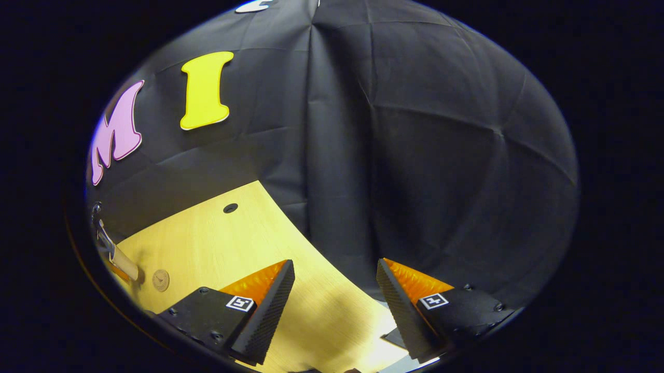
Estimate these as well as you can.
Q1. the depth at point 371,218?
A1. About 66.8 cm from the camera.

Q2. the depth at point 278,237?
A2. About 36.4 cm from the camera.

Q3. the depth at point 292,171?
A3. About 69.1 cm from the camera.

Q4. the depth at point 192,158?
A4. About 39.5 cm from the camera.

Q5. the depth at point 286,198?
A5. About 74.2 cm from the camera.

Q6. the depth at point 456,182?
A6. About 30.6 cm from the camera.

